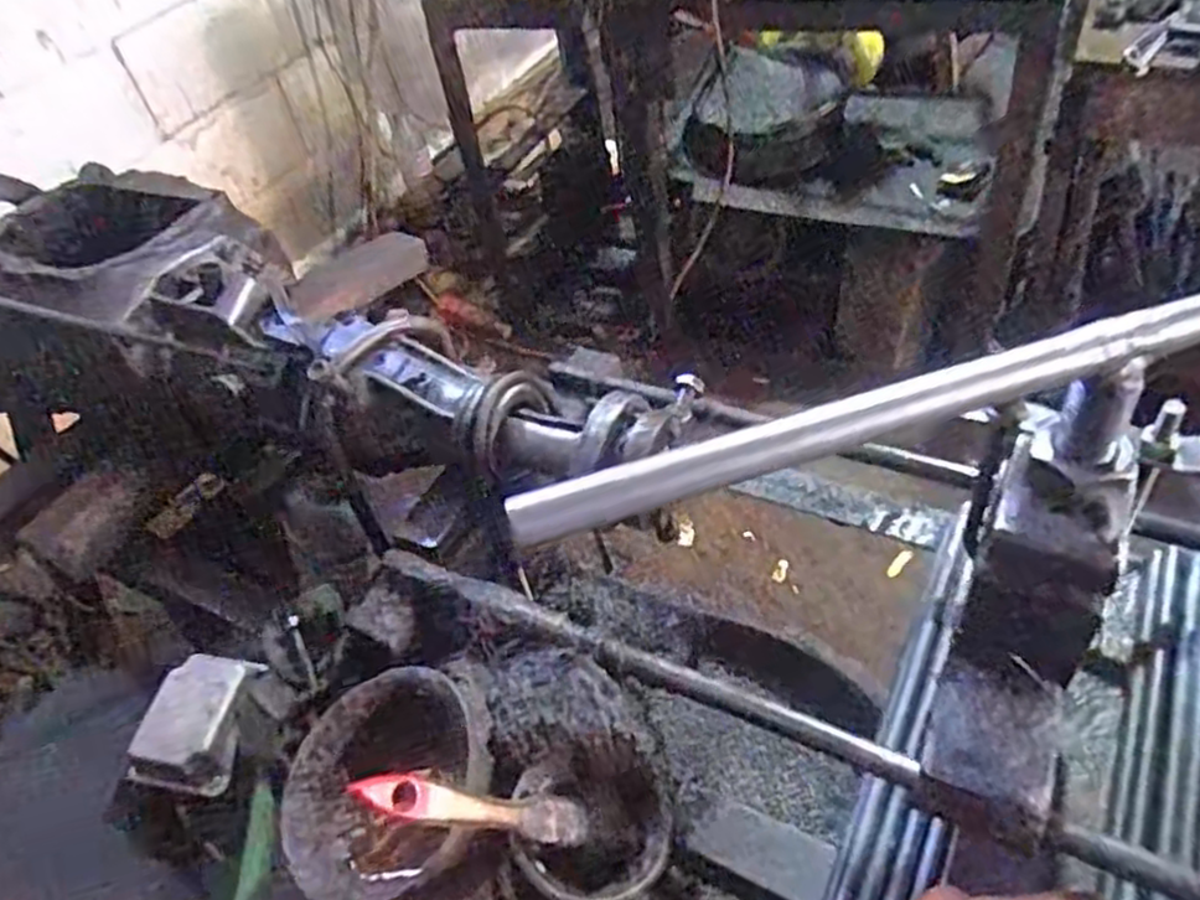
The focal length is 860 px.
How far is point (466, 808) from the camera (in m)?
0.430
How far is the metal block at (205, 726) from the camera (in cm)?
56.6
